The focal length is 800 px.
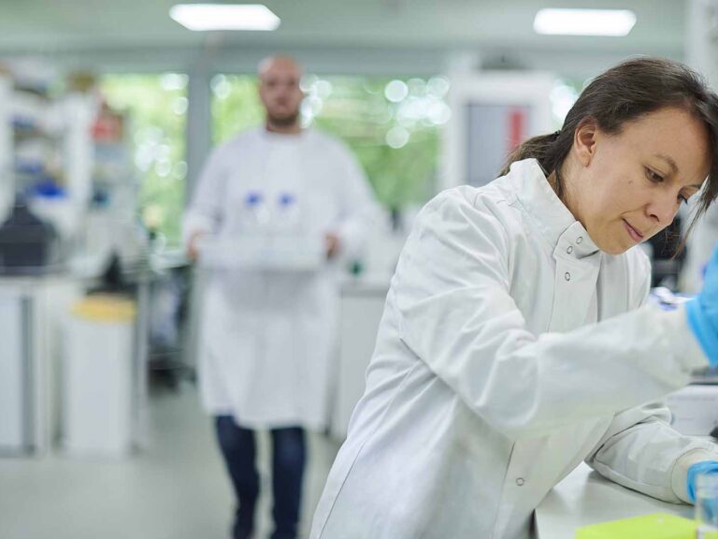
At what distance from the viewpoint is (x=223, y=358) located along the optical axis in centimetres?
283

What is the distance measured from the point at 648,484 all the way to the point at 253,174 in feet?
6.65

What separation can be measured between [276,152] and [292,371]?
0.79 metres

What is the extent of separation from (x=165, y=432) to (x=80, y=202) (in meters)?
2.24

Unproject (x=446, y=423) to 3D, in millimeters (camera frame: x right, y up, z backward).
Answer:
(115, -202, -1053)

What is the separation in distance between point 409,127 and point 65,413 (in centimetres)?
367

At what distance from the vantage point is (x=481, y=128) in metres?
4.78

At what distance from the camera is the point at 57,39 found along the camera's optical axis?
21.7 ft

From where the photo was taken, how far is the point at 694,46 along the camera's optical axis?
2687 mm

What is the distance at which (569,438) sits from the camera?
1.12 metres

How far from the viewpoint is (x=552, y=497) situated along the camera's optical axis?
1165mm

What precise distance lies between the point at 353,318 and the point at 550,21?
9.46 ft

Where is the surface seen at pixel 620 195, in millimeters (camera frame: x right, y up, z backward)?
(345, 98, -1049)

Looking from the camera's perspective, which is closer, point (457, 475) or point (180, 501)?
point (457, 475)

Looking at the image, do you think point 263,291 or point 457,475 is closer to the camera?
point 457,475

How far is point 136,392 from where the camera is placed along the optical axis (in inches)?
161

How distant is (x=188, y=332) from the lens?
234 inches

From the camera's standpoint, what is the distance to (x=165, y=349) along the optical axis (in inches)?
225

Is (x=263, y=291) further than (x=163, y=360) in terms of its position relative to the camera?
No

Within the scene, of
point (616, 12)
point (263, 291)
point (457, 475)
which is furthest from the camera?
point (616, 12)

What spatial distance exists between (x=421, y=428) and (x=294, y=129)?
6.56 feet

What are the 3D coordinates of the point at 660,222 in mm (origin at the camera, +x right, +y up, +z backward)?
(404, 63, -1063)

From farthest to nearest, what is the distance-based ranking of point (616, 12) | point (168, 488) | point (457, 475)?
point (616, 12) → point (168, 488) → point (457, 475)
